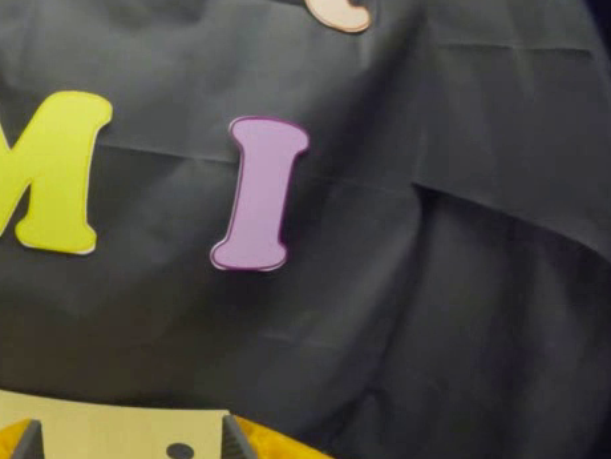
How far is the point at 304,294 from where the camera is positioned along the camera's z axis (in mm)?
884

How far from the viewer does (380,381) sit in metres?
1.04

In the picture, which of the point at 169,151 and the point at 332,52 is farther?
the point at 332,52

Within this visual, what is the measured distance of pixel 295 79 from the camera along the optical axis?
0.80 m

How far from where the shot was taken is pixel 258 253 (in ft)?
2.56

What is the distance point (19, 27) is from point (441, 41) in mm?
996

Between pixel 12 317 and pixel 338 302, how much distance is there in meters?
0.69

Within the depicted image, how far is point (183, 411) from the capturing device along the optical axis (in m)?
0.80

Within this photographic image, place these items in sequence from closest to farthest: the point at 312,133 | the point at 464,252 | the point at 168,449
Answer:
the point at 168,449, the point at 312,133, the point at 464,252

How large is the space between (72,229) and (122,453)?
479mm

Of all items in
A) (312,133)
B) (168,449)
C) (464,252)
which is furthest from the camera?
(464,252)

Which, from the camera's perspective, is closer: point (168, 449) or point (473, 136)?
point (168, 449)

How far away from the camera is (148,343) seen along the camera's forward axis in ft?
2.42

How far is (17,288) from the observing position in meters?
0.61

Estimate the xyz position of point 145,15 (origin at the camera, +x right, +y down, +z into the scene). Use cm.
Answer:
(-26.4, -47.4, 66.4)

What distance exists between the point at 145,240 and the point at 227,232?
0.15 meters

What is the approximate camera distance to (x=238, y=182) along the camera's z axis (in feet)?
2.46

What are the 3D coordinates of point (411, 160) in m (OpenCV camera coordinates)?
(0.270, -0.184, 0.995)

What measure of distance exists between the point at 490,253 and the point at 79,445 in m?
0.96

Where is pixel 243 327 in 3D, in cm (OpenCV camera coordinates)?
(-11.8, 22.7, 82.5)

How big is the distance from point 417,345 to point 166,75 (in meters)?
0.89

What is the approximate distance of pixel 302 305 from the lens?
887mm

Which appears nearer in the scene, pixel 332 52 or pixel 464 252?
pixel 332 52
